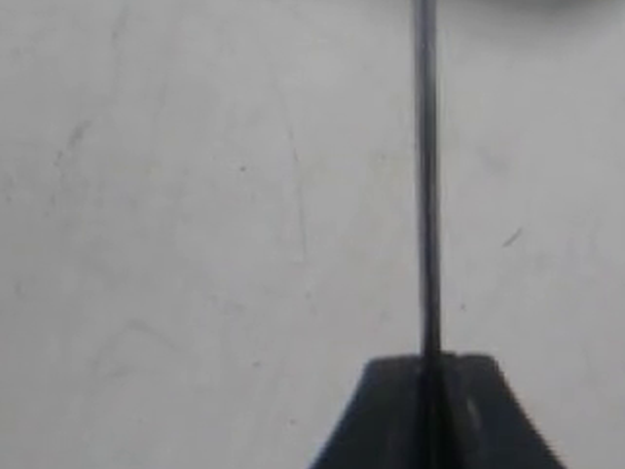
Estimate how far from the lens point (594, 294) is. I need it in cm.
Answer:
Roughly 19.2cm.
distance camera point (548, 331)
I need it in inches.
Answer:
I'd estimate 7.6in.
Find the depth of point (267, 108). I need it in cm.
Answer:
It's about 17.4cm away.
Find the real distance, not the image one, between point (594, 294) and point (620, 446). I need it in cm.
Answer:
Best guess: 3.5cm.
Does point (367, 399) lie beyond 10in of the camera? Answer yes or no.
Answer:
No
